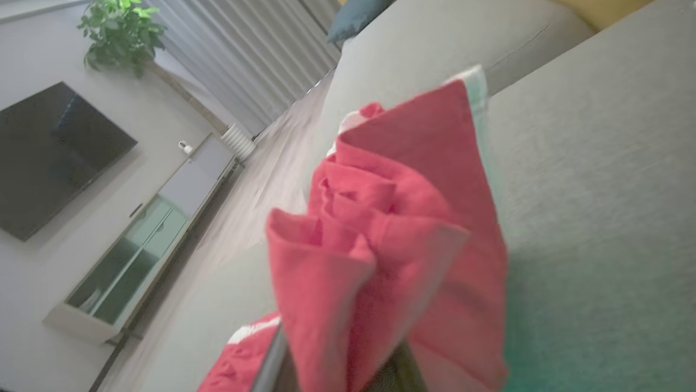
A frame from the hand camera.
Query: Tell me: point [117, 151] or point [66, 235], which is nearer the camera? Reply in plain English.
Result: Point [66, 235], by the look of it.
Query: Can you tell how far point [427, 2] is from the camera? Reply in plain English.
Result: The camera is 0.87 meters from point [427, 2].
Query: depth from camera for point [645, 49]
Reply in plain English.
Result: I'd say 0.21 meters.
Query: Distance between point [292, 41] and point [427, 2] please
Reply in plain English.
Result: Just about 3.04 meters.
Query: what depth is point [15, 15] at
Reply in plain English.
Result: The camera is 2.23 meters from point [15, 15].
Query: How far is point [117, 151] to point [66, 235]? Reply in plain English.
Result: It comes to 0.83 meters.
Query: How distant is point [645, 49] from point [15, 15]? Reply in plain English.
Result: ~3.80 meters
